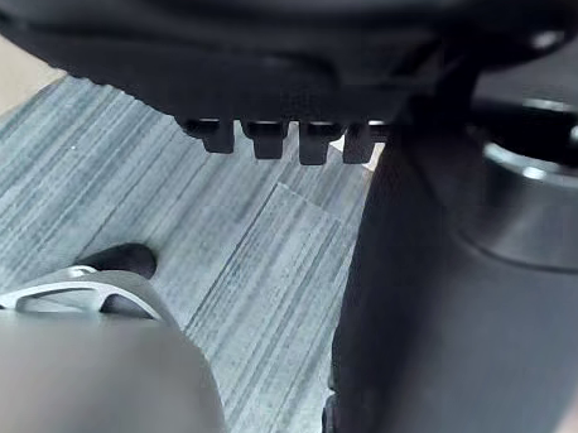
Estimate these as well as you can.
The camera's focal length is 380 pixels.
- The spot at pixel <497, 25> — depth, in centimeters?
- 4.5 centimeters
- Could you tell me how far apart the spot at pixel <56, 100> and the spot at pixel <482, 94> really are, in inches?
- 26.2 inches
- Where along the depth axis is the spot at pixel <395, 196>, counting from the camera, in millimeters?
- 53 millimeters
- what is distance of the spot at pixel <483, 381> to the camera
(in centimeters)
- 4.7 centimeters
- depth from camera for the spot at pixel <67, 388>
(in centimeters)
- 15.6 centimeters
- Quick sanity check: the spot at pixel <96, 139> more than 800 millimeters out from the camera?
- no
